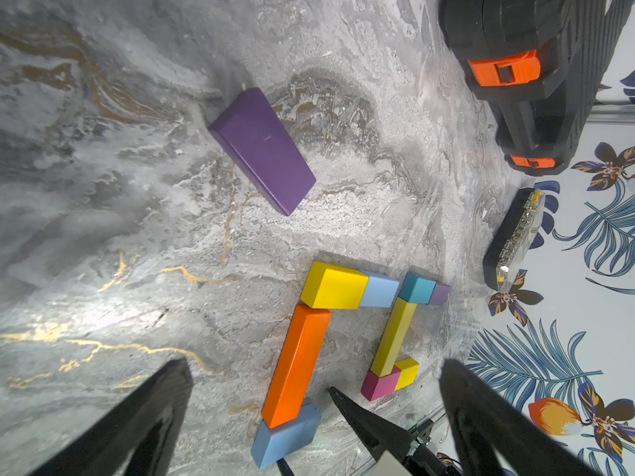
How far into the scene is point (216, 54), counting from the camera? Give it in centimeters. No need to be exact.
12 centimeters
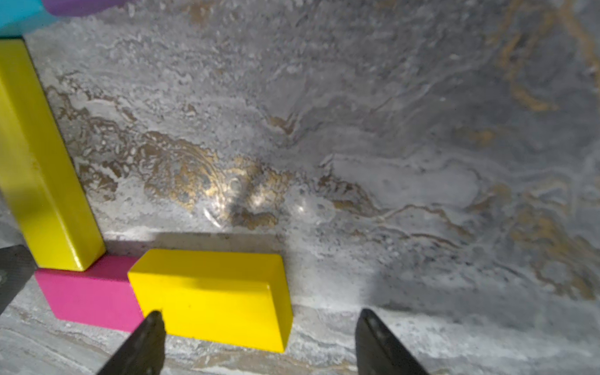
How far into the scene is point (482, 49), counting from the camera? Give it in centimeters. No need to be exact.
7 centimeters
